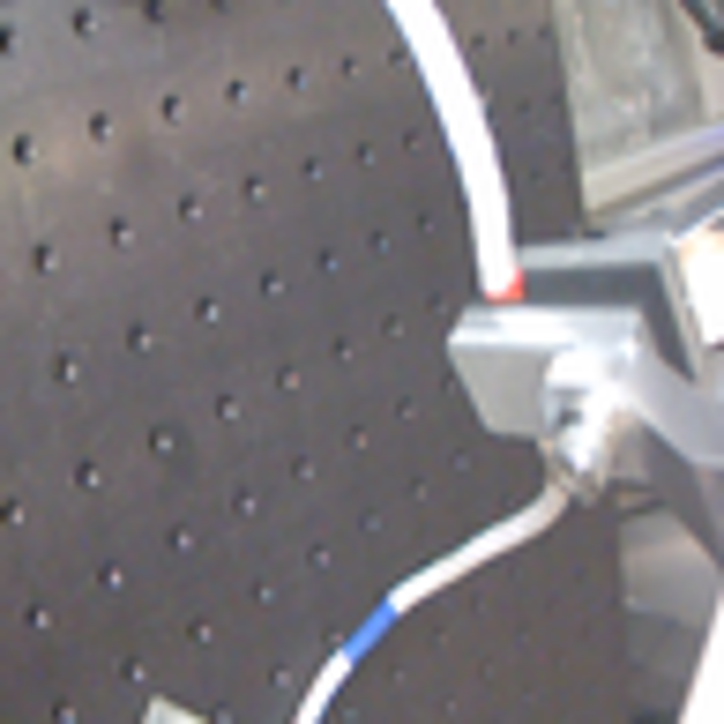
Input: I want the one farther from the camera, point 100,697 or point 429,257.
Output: Point 429,257.
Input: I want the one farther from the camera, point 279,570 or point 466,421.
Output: Point 466,421.
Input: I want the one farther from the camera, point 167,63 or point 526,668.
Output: Point 526,668.
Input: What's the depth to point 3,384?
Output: ~213 mm.
